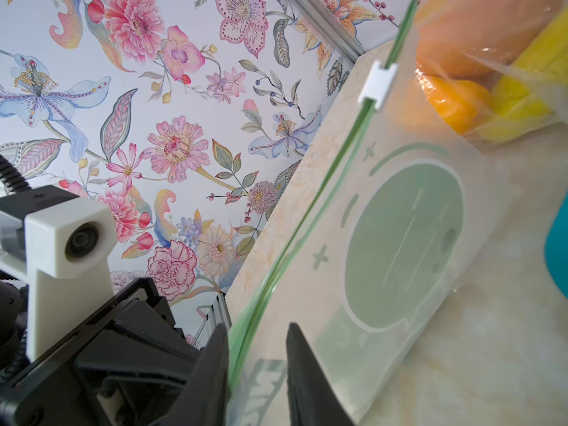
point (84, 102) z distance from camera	0.464 m
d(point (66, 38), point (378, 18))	0.667 m
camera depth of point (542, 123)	0.231 m
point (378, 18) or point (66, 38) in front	Point (66, 38)
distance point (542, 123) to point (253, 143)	0.518 m
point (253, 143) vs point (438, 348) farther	Point (253, 143)
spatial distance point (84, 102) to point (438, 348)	0.699 m
